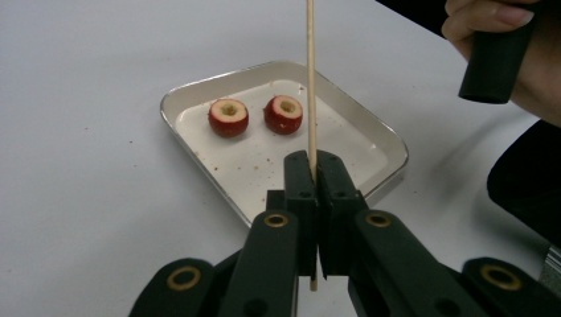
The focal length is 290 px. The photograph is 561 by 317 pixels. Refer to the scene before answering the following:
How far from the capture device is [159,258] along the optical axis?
0.494 ft

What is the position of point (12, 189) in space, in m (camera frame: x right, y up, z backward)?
(-0.150, -0.017, -0.159)

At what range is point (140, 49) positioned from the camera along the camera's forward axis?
272 mm

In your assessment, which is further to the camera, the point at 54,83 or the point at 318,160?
the point at 54,83

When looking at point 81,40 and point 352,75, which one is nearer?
point 81,40

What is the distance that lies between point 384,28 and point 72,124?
0.431m

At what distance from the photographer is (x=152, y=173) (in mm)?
184

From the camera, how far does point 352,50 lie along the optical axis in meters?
0.366

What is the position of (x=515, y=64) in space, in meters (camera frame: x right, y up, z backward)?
(0.117, 0.047, -0.142)

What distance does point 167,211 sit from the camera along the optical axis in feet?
0.553

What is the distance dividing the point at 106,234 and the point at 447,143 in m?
0.287

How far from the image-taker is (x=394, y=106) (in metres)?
0.299

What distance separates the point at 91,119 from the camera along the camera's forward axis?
203 mm

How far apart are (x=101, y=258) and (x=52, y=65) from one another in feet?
0.594

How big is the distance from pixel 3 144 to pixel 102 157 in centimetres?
5.8

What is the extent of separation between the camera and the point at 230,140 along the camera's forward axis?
0.213 m

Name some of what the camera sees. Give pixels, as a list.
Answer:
- wooden skewer (308, 79)

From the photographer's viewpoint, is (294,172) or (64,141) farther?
(64,141)
